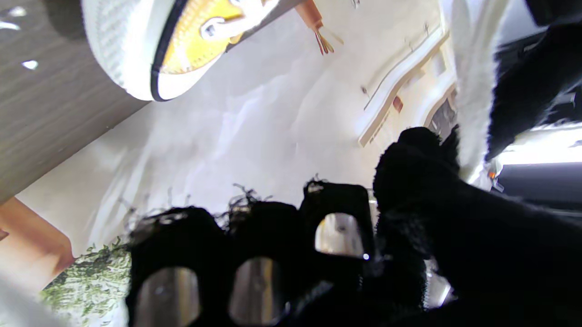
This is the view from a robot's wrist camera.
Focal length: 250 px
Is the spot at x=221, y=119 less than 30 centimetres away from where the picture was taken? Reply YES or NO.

NO

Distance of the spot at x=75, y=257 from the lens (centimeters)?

Its depth is about 32.7 centimetres.

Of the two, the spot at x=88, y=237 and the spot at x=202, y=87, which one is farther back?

The spot at x=202, y=87 is farther.

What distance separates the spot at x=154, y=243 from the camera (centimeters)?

Roughly 6.3 centimetres.

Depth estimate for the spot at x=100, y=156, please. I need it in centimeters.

Approximately 34.5 centimetres.

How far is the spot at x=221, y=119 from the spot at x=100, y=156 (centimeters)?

Close to 18.7 centimetres.

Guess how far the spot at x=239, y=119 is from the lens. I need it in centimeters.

About 46.1 centimetres.

